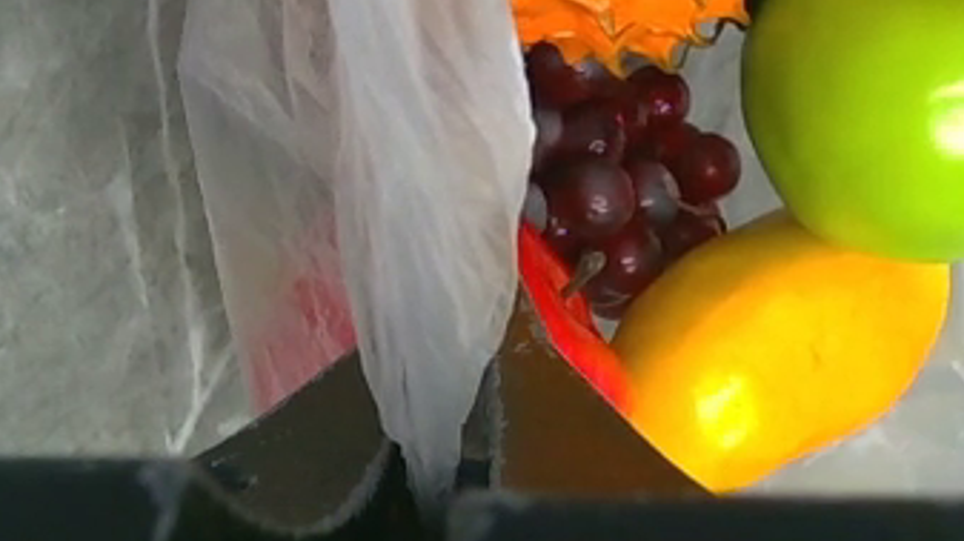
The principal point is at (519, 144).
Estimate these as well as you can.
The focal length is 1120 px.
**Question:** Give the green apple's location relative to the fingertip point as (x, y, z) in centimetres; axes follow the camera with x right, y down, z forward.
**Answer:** (9.1, -2.8, 8.8)

